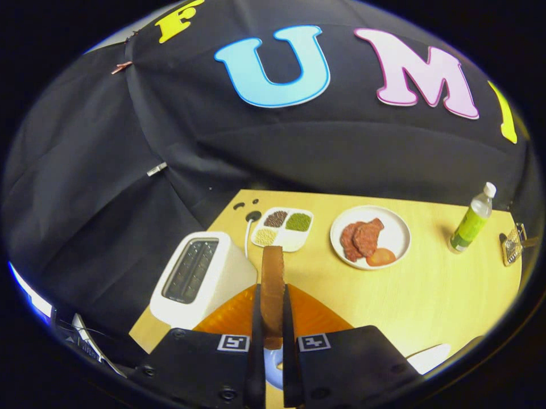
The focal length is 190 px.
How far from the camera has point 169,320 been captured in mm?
189

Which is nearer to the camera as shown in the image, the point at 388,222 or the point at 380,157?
the point at 388,222

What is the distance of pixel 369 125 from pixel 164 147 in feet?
2.823

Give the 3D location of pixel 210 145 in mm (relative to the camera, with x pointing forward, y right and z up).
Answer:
(705, -256, 280)

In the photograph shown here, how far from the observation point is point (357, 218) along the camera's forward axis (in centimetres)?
46.1

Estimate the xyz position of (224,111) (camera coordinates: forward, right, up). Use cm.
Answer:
(56.0, -16.7, 37.3)

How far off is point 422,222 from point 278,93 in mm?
582

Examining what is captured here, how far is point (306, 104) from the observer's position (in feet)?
1.471

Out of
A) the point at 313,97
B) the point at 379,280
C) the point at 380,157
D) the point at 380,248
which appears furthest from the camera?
the point at 380,157

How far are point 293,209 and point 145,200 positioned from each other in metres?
0.665

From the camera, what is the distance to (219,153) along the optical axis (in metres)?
0.721

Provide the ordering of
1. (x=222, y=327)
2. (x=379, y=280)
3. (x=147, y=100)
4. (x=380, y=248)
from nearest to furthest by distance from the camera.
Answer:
1. (x=222, y=327)
2. (x=379, y=280)
3. (x=380, y=248)
4. (x=147, y=100)

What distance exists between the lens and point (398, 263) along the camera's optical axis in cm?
32.9

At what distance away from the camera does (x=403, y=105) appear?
1.076 feet

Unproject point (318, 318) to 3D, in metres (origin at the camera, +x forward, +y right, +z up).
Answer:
(0.085, 0.026, -0.074)

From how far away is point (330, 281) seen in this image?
1.160ft

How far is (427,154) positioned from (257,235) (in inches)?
22.52

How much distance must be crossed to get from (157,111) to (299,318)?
3.152 ft

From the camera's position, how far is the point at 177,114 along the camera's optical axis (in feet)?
2.064

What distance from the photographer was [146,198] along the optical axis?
28.20 inches

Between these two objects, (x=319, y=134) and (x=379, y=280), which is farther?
(x=319, y=134)

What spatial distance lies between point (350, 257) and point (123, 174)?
35.40 inches

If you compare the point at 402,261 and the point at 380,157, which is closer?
the point at 402,261
